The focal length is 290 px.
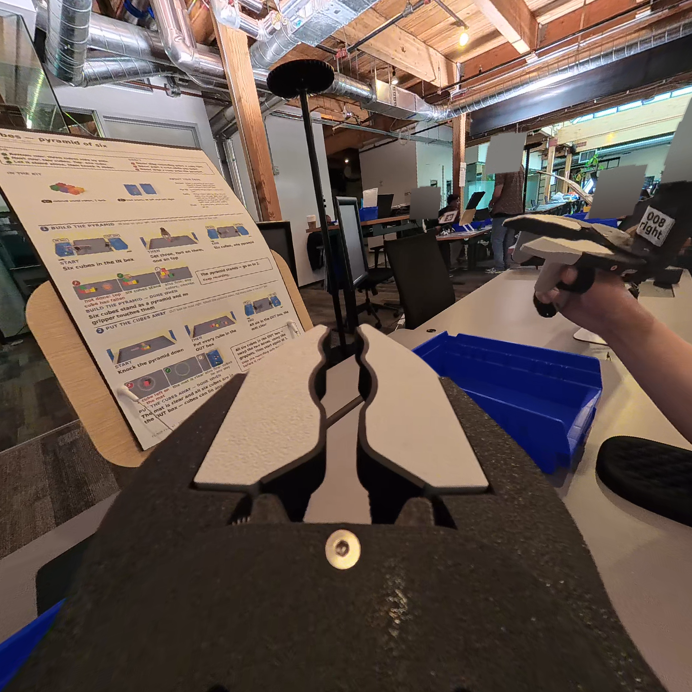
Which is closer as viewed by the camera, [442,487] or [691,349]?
[442,487]

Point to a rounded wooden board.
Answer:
(66,346)

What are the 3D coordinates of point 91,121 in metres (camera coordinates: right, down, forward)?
(-2.565, -2.263, 2.929)

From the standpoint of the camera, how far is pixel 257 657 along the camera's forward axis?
1.52 inches

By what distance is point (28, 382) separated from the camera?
119.25 inches

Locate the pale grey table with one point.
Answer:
(501, 303)

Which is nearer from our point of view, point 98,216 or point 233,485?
point 233,485

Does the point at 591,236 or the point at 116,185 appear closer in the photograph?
the point at 591,236

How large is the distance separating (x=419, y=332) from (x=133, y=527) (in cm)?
95.1

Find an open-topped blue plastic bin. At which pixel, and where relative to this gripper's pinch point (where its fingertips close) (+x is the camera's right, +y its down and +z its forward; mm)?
(524,393), offset (357, 102, 435)

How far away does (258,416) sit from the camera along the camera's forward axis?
80mm

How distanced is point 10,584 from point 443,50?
6977 mm

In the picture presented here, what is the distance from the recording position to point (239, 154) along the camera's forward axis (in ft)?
14.04

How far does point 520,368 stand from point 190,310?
0.59 meters

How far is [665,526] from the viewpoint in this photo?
329mm

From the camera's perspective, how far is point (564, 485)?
38.9 cm

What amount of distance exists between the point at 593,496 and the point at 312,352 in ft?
1.52

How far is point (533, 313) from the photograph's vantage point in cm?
108.7

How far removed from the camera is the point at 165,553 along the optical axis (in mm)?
52

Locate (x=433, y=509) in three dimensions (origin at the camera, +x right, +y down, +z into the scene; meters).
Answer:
(0.019, 0.035, 0.062)
